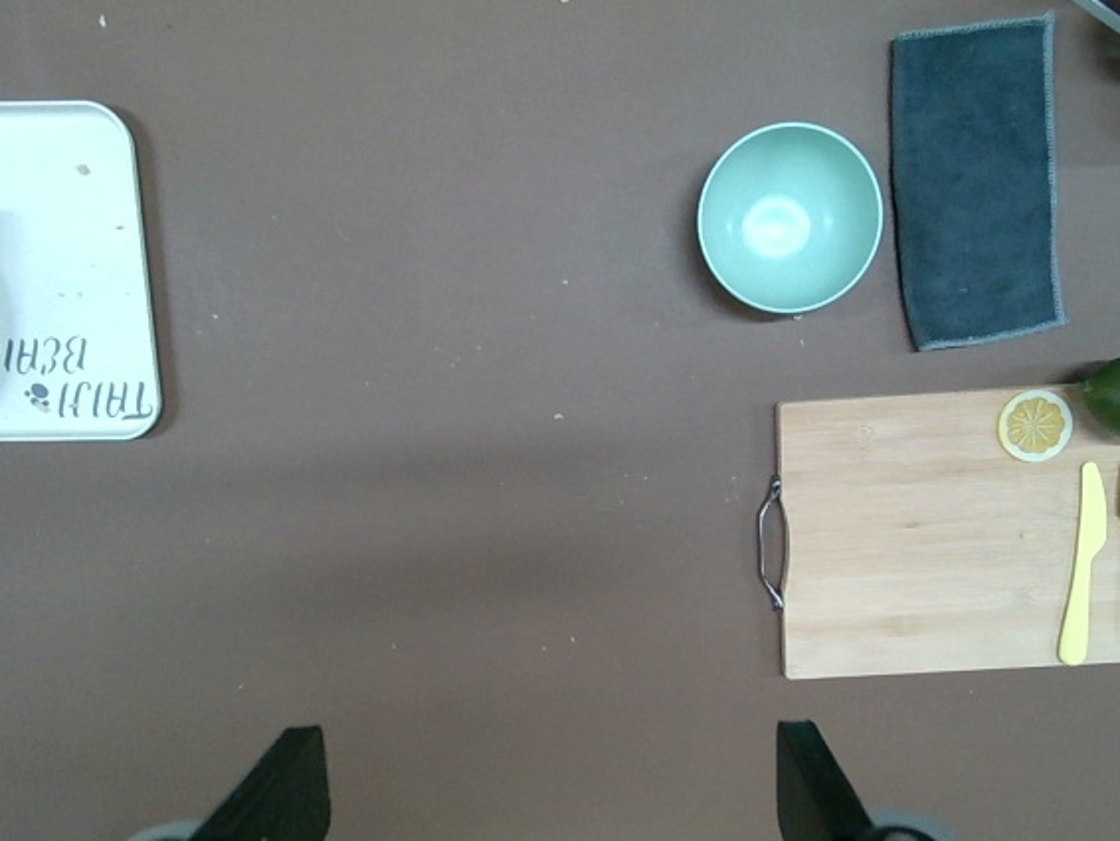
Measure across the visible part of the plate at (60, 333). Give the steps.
Actual size: about 27.0 cm
Edge pixels: (63, 101), (63, 440)
Size in the image = 440 - 101 = 339 px
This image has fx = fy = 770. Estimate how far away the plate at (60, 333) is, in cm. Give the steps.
Depth = focal length * actual size / size in the image = 770 * 27.0 / 339 = 61.3 cm
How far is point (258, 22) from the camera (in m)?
0.586
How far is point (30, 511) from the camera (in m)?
0.655
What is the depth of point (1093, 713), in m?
0.661
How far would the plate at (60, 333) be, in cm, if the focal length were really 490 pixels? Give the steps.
Depth = focal length * actual size / size in the image = 490 * 27.0 / 339 = 39.0 cm
